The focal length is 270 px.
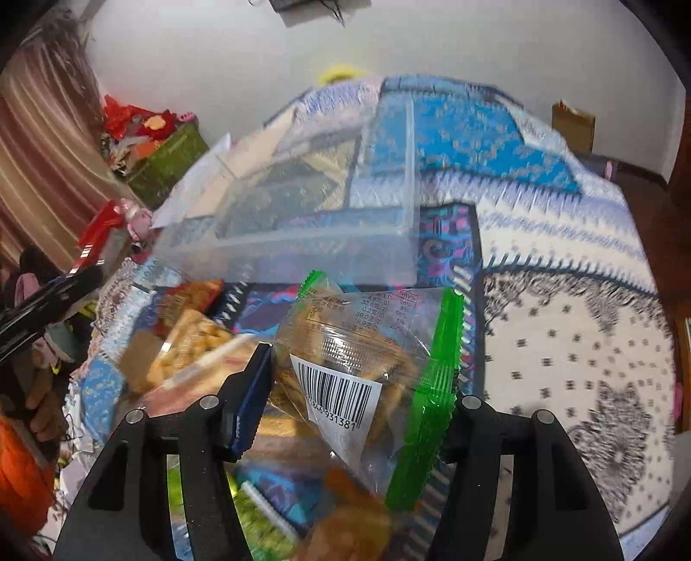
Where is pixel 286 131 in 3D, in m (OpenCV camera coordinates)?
(-0.095, -0.284, 0.427)

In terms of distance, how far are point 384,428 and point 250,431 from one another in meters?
0.043

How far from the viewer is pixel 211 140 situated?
145.0 centimetres

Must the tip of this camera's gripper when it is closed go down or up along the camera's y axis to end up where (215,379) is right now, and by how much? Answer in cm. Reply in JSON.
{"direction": "down", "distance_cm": 2.2}

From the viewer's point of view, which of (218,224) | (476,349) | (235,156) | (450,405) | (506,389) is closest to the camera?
(450,405)

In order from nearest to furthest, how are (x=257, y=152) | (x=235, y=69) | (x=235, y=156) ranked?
(x=257, y=152) < (x=235, y=156) < (x=235, y=69)

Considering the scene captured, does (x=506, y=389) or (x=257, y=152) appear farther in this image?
(x=257, y=152)

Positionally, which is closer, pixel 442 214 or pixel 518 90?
pixel 442 214

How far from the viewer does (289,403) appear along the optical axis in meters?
0.099

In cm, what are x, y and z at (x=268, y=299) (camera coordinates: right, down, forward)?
(-6.1, 1.2, 23.1)

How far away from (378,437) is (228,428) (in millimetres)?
46

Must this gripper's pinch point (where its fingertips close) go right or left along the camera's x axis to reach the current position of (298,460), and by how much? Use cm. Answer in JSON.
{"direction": "left", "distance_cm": 2.2}

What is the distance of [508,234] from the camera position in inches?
7.05

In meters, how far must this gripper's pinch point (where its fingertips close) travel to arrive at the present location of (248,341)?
0.075

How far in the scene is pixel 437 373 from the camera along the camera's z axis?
71mm

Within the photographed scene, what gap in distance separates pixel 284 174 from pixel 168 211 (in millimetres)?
761

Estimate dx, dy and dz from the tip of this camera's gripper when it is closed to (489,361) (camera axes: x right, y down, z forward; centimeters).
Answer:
(9.1, 0.9, 0.9)

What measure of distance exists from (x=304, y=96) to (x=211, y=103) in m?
1.236

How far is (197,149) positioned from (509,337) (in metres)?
1.845

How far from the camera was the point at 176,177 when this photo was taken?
126.3cm

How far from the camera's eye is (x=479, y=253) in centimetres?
18.4

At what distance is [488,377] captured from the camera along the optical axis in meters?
0.131

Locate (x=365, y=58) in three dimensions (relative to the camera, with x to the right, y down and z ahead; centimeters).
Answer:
(12.8, -104.9, 89.4)

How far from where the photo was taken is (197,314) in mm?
189

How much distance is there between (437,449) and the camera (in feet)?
0.213

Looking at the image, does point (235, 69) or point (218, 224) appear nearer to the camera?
point (218, 224)

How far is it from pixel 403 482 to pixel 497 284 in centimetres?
14.8
